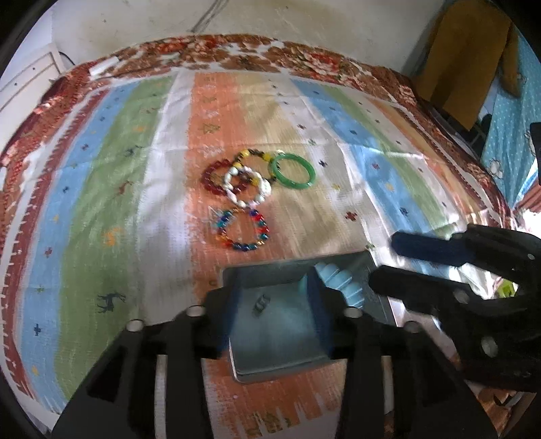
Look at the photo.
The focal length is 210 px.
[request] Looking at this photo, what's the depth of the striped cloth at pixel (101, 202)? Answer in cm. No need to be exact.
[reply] roughly 22 centimetres
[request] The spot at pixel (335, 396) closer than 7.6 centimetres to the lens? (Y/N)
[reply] N
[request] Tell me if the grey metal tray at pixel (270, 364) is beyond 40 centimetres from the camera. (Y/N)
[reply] N
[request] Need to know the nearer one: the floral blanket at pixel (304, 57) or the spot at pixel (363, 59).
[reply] the floral blanket at pixel (304, 57)
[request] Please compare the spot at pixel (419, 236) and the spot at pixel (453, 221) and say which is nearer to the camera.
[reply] the spot at pixel (419, 236)
